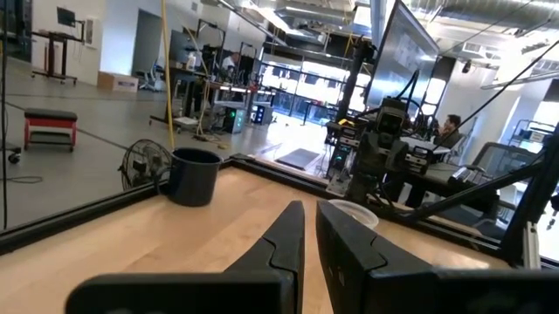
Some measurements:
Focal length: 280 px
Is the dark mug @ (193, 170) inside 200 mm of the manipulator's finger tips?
No
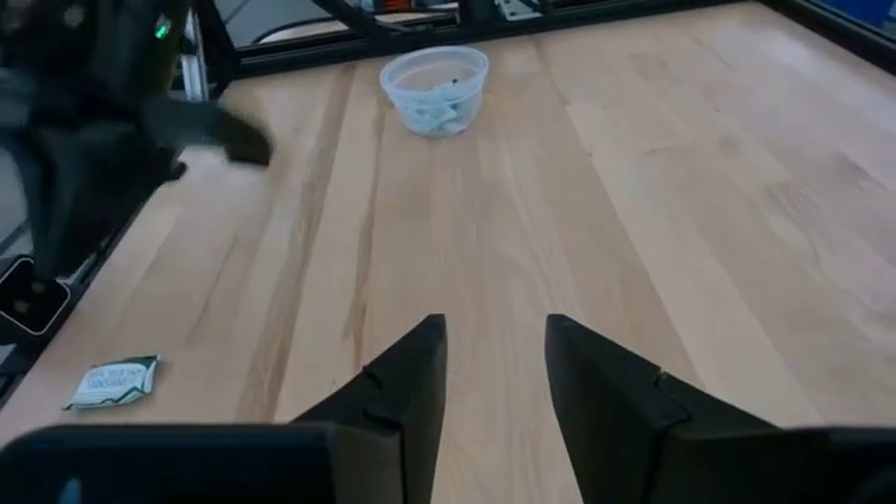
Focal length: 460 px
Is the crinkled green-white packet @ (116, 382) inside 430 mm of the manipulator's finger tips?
Yes
